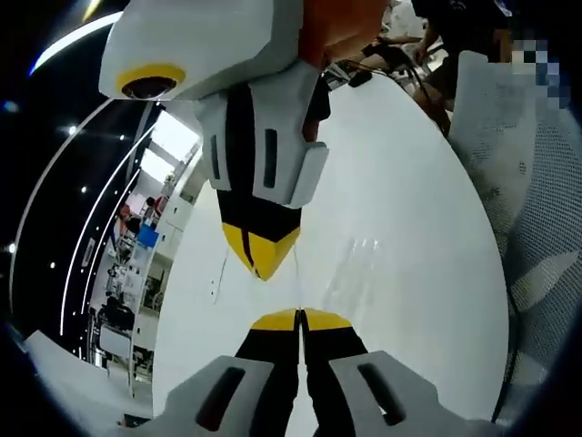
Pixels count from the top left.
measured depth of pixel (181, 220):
210 cm
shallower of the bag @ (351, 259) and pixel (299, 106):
pixel (299, 106)
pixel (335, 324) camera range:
8 cm
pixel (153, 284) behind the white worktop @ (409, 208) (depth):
283 cm
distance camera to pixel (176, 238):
199 cm
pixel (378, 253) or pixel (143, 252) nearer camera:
pixel (378, 253)
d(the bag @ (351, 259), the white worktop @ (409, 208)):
11 cm
